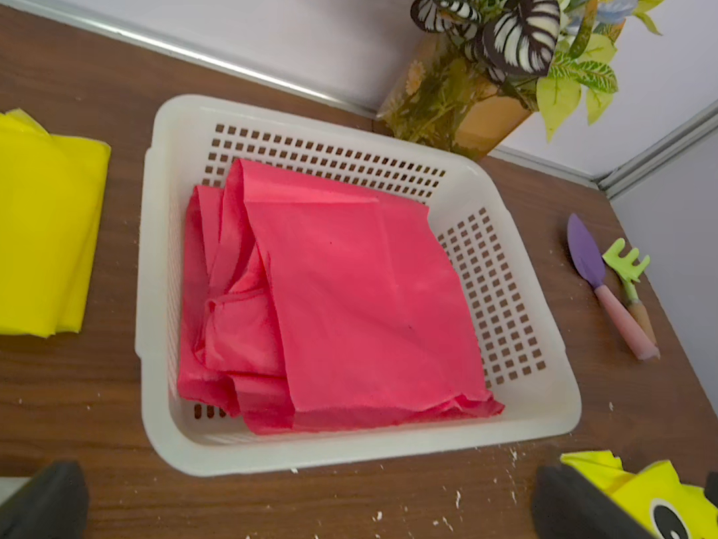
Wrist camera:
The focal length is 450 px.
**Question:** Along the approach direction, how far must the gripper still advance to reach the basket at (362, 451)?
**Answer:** Estimated 11.7 centimeters.

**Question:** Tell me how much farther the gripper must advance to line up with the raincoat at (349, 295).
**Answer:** 24.5 centimeters ahead.

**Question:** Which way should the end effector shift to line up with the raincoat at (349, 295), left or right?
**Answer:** Right, no doubt.

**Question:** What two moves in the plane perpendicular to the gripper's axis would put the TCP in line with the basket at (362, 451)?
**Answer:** The sideways and vertical offset from the gripper's axis to the basket at (362, 451) is 3.1 centimeters to the right and 15.3 centimeters down.

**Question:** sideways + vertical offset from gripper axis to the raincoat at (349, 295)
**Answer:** You'd move 3.2 centimeters to the right and 14.2 centimeters down.

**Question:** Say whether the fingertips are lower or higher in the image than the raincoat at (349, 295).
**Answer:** In the image, the fingertips appear lower than the raincoat at (349, 295).

